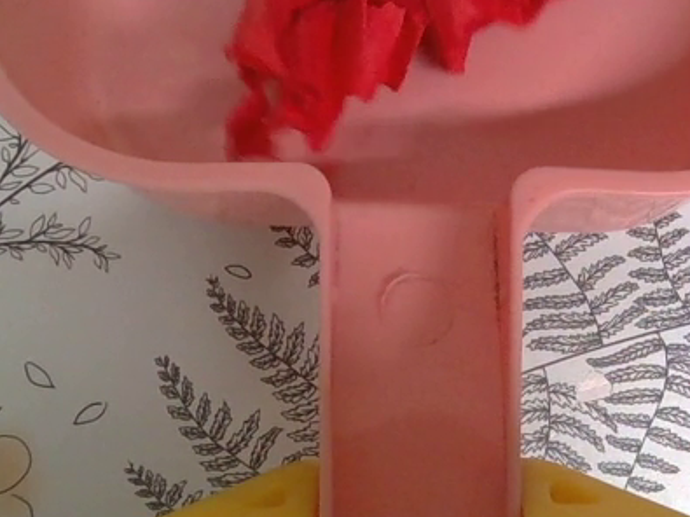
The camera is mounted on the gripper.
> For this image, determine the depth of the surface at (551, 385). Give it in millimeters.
134 mm
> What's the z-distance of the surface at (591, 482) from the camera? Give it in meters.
0.079 m
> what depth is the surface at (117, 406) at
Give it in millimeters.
136 mm
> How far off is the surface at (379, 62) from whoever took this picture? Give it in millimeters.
115 mm
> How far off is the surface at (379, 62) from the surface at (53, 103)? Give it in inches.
2.1 in
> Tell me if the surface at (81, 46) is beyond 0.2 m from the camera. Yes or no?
No
